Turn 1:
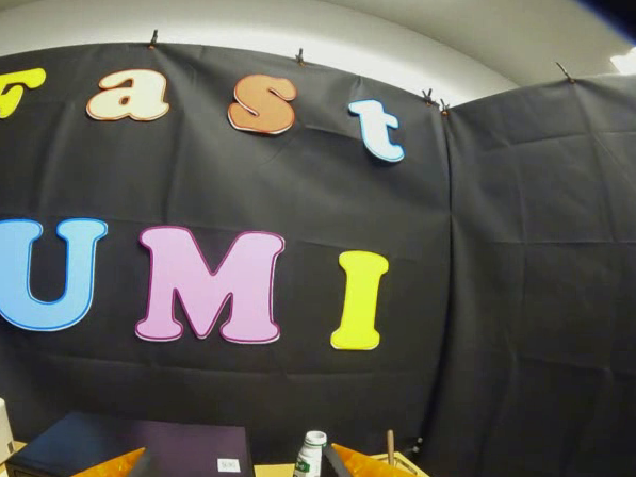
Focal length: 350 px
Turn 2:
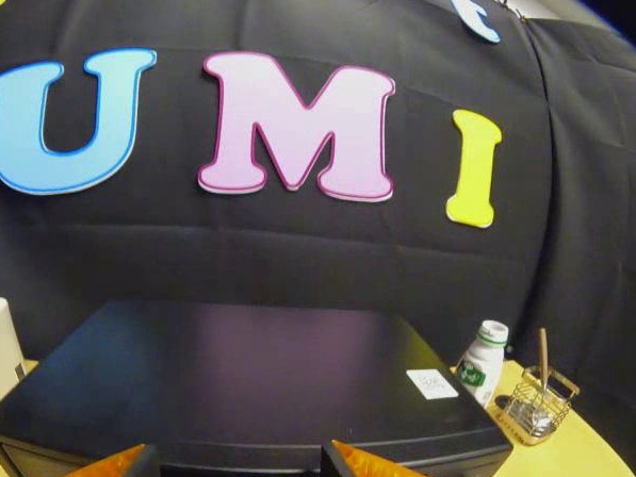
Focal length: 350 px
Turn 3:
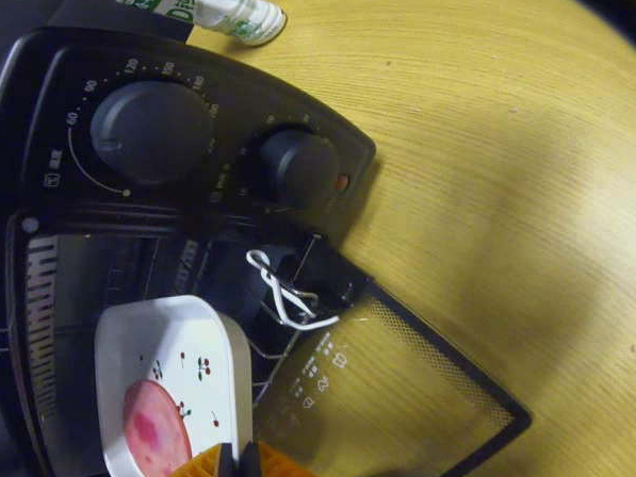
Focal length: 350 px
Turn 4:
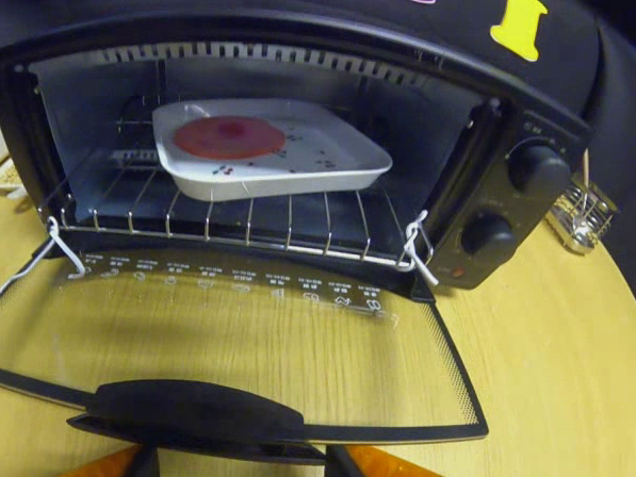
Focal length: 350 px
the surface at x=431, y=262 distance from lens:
0.242 meters.
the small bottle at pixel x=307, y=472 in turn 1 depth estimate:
0.458 meters.
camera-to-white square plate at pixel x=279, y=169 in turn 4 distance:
0.222 meters.
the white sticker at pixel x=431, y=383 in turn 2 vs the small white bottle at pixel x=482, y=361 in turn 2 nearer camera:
The white sticker.
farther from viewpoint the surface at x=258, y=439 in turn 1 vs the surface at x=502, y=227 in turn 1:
The surface at x=502, y=227 in turn 1.
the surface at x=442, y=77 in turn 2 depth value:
0.736 meters.
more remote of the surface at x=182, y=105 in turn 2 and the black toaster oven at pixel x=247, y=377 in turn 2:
The surface at x=182, y=105 in turn 2.
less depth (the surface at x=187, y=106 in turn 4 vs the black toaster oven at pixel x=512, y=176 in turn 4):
The black toaster oven at pixel x=512, y=176 in turn 4.
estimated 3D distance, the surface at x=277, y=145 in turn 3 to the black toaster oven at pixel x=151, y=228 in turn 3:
0.060 meters.
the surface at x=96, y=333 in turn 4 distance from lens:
0.169 meters.
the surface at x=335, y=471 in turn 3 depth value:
0.190 meters.
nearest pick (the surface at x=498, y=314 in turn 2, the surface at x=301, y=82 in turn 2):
The surface at x=301, y=82 in turn 2.
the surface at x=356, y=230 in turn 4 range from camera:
0.222 meters.
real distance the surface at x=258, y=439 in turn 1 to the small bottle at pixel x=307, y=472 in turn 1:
0.395 meters.
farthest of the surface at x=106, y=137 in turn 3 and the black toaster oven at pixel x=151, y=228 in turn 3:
The black toaster oven at pixel x=151, y=228 in turn 3.
